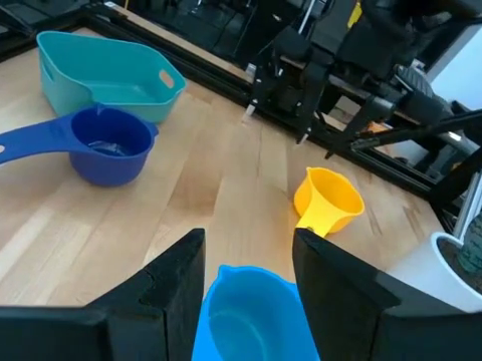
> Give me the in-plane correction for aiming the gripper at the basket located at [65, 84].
159 millimeters to the left and 39 millimeters up
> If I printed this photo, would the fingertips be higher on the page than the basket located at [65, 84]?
no
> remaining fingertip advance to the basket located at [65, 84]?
232 millimeters
